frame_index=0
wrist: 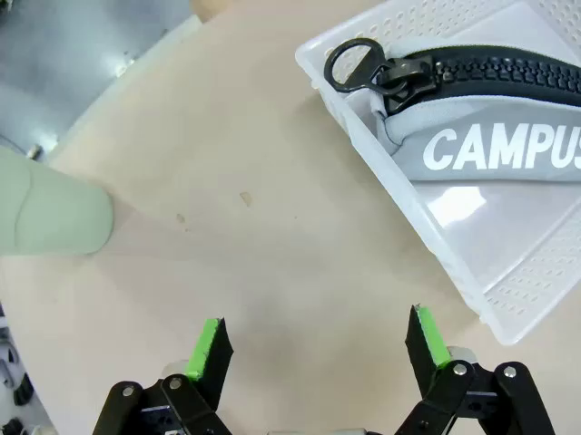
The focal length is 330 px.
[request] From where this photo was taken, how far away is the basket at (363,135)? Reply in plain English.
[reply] The distance from the camera to the basket at (363,135) comes out to 0.174 meters.
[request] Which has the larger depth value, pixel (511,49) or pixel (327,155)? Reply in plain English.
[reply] Depth comparison of pixel (511,49) and pixel (327,155): the farther is pixel (327,155).
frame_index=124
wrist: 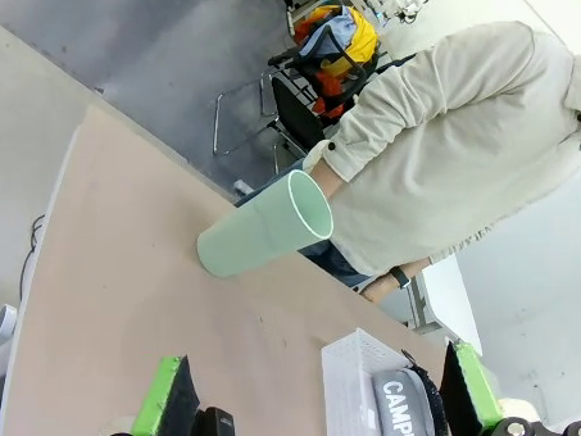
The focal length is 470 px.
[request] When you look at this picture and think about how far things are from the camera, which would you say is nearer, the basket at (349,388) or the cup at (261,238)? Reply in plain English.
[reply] Of the two, the basket at (349,388) and the cup at (261,238), the one nearest the camera is the cup.
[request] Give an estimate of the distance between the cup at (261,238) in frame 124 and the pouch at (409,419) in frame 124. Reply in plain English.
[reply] As the crow flies, the cup at (261,238) in frame 124 to the pouch at (409,419) in frame 124 is 0.495 meters.
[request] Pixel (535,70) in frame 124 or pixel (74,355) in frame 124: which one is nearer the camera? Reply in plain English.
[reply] Comparing pixel (535,70) in frame 124 with pixel (74,355) in frame 124, the nearer to the camera is pixel (74,355) in frame 124.
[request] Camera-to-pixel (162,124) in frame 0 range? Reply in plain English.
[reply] The depth of pixel (162,124) in frame 0 is 0.288 meters.
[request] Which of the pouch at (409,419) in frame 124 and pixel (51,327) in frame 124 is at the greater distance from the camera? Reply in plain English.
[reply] Between the pouch at (409,419) in frame 124 and pixel (51,327) in frame 124, the greater distance from the camera belongs to the pouch at (409,419) in frame 124.
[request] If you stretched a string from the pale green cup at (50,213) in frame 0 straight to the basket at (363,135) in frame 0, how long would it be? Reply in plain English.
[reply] The distance separating the pale green cup at (50,213) in frame 0 and the basket at (363,135) in frame 0 is roughly 0.223 meters.
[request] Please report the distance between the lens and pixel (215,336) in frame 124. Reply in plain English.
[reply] Pixel (215,336) in frame 124 has a depth from the camera of 0.543 meters.
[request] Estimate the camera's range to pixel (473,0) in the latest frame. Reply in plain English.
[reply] Pixel (473,0) in the latest frame appears at a camera distance of 4.470 meters.
